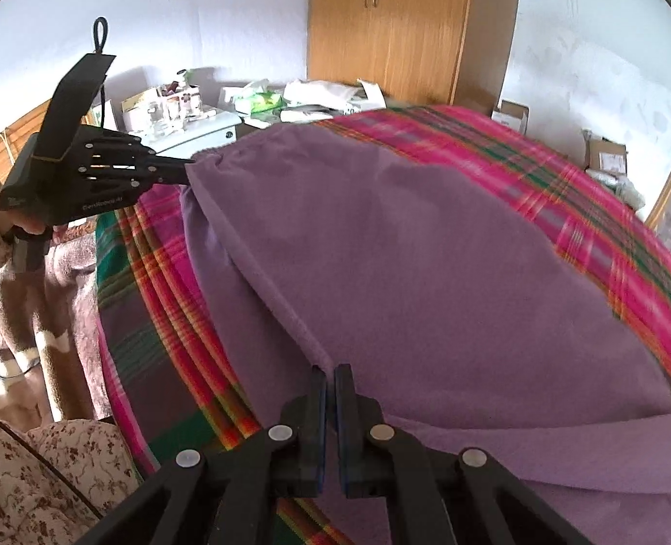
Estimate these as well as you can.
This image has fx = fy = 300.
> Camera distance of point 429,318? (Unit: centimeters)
Approximately 15.0 centimeters
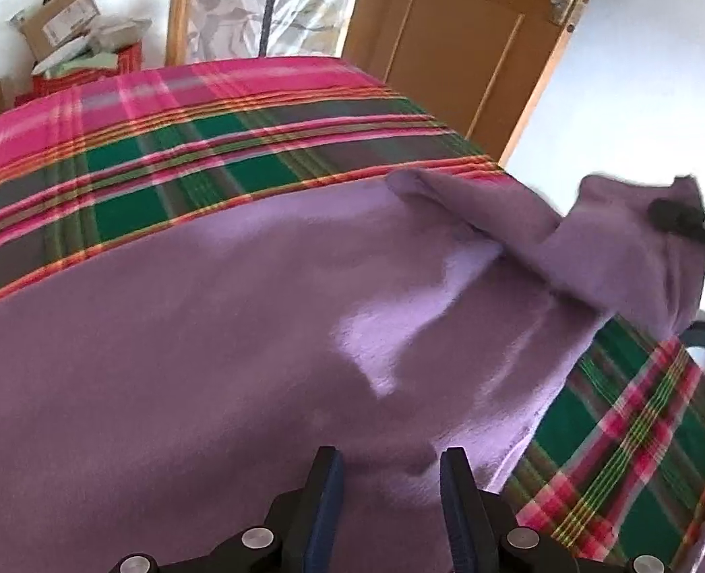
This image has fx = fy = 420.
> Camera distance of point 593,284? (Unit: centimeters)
Approximately 18.9 centimeters
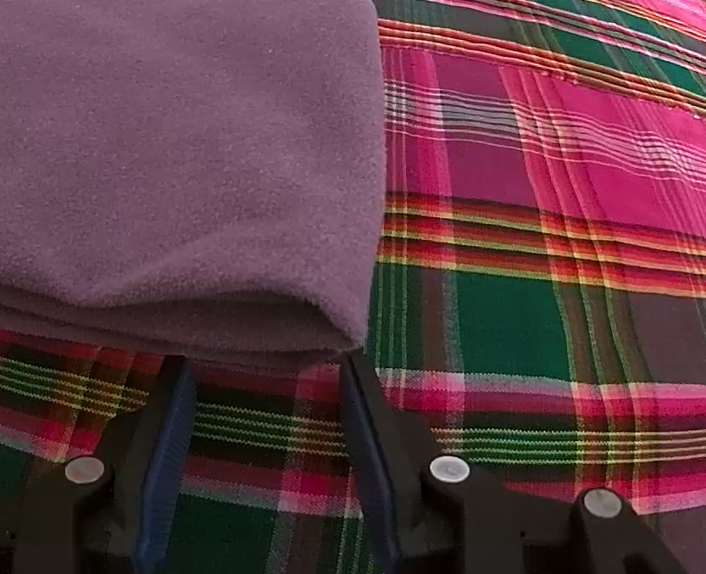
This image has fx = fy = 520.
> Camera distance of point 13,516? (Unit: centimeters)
Approximately 6.5 centimeters
